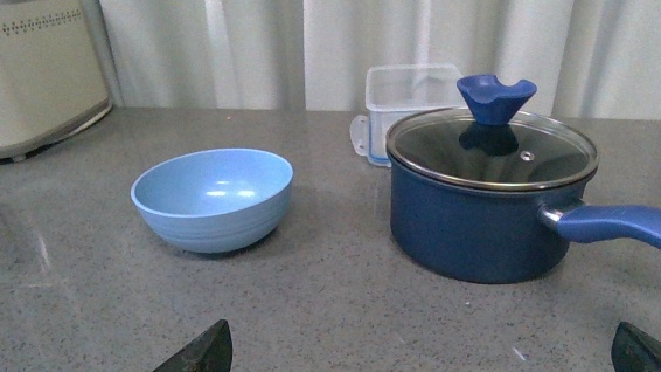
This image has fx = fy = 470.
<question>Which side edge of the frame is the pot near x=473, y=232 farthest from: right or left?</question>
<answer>left</answer>
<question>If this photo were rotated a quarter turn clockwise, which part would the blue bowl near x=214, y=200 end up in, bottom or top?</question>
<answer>top</answer>
